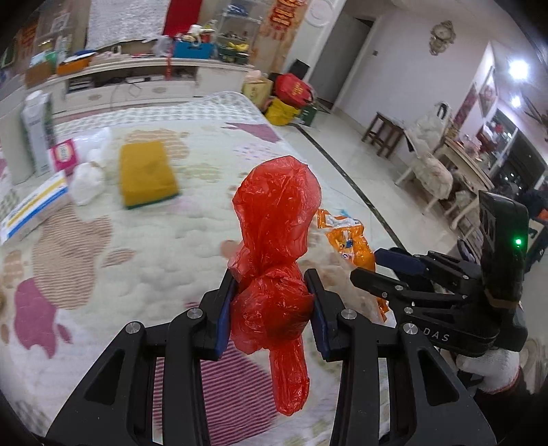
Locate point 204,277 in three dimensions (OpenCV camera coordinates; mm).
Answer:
(-60, 47, 180)

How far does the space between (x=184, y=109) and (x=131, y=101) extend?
1274 mm

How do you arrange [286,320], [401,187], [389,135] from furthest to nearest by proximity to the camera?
[389,135] > [401,187] > [286,320]

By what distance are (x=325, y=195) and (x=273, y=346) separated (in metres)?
0.273

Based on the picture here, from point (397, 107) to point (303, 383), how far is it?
10.098ft

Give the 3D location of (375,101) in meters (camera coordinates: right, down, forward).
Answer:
(1.491, -1.759, 2.366)

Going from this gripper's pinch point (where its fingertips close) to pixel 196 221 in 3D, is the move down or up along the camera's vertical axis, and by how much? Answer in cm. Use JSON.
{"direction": "up", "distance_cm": 3.8}

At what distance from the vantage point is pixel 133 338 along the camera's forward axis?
56mm

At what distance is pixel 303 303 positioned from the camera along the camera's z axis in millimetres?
89

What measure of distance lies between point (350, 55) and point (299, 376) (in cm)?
445.2

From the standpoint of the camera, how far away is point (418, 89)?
69.11 inches

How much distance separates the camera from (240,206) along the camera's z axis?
0.101m

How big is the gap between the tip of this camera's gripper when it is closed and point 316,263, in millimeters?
114

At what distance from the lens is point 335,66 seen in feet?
9.665

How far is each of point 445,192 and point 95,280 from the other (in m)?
2.213

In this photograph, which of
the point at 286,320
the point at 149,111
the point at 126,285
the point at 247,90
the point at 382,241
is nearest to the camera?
the point at 286,320

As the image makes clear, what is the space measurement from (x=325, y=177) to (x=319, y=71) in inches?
115.11

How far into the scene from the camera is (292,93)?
152.4 centimetres

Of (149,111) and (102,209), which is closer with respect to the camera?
(102,209)

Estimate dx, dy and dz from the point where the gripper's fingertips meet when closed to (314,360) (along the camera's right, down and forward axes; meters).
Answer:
(0.039, 0.085, 0.027)

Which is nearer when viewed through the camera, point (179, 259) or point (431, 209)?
point (179, 259)

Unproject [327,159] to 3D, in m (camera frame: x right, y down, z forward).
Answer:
(0.464, -0.531, 1.630)

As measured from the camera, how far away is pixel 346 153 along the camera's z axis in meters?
1.891

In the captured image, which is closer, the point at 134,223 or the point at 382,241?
the point at 134,223

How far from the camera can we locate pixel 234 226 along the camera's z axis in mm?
230

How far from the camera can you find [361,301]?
21.5 cm

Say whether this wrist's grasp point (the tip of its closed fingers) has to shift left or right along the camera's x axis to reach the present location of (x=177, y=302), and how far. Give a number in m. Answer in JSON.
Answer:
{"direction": "left", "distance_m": 0.078}
